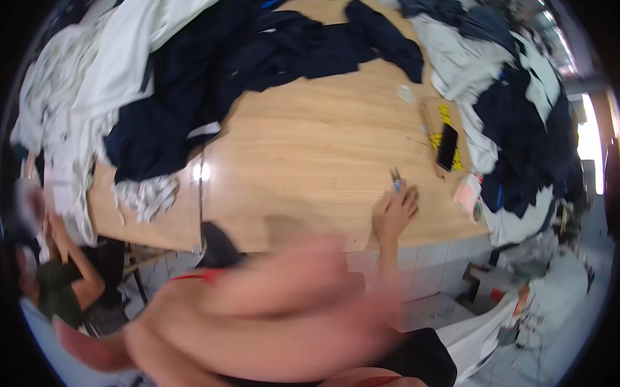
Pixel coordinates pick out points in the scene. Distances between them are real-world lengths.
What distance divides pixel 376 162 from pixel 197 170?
0.494m

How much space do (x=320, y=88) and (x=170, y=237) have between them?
23.61 inches

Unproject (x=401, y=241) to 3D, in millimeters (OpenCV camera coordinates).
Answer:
(292, 156, 595)

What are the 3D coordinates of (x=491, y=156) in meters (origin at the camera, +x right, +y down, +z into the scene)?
(0.680, -0.135, 0.522)

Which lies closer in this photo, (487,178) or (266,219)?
(266,219)

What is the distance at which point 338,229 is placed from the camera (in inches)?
20.86

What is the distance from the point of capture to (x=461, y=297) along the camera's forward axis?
1.554m

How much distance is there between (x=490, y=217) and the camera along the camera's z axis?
624 millimetres

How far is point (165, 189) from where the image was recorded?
0.447 meters

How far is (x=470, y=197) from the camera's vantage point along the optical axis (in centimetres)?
56.2

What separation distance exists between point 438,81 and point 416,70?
114 mm

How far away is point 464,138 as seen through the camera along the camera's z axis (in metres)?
0.570

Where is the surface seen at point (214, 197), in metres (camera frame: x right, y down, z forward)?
(-0.249, 0.012, 0.490)

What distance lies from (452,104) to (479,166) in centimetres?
25.8

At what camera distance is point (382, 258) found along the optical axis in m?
0.518

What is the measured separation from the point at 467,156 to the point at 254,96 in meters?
0.746

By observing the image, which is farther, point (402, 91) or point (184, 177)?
point (402, 91)

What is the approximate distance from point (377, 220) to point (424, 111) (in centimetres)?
38.9

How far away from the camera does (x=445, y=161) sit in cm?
55.3

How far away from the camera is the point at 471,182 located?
1.803ft
